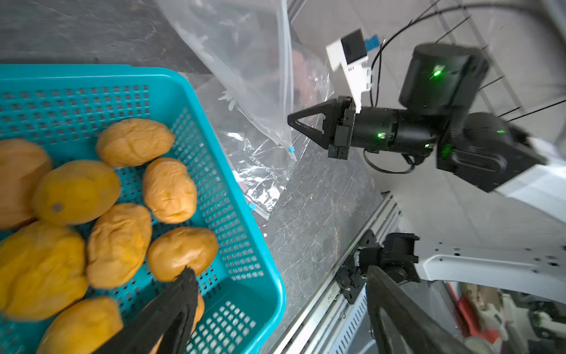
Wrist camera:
Work out how far the gripper fingertips are from the teal basket seen at (59,102). Round it.
0.31 m
